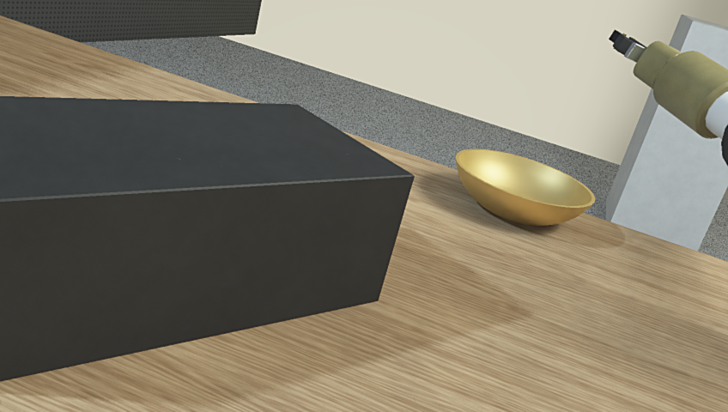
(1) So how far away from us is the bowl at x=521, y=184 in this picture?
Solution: Close to 71.5 cm.
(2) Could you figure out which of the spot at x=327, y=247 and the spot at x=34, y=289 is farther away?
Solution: The spot at x=327, y=247 sits farther back.
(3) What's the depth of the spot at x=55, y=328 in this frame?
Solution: 31.6 cm or so.
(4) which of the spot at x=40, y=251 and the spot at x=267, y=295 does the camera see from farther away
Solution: The spot at x=267, y=295, I'd say.
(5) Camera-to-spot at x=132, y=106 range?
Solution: Estimated at 41.3 cm.
